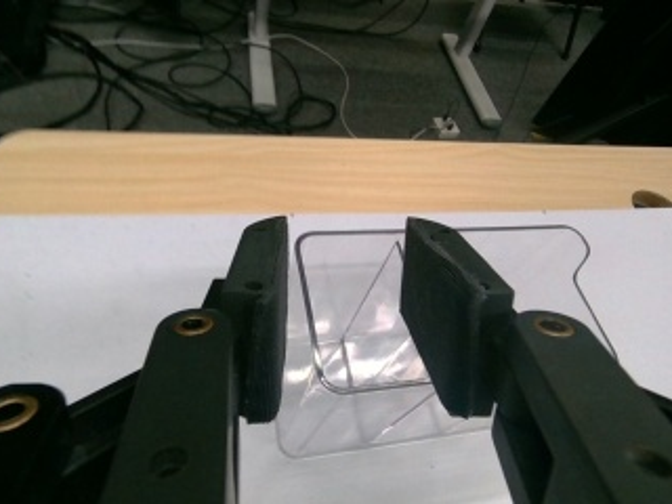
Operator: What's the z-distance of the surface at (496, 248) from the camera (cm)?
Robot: Around 32.5 centimetres
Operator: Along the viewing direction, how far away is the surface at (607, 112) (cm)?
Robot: Around 125.2 centimetres
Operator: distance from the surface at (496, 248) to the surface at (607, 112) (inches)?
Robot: Around 46.2 inches
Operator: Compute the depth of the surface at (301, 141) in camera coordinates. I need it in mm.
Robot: Around 372 millimetres
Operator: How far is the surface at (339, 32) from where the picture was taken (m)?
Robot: Around 1.609 metres
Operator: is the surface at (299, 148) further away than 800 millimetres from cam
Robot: No
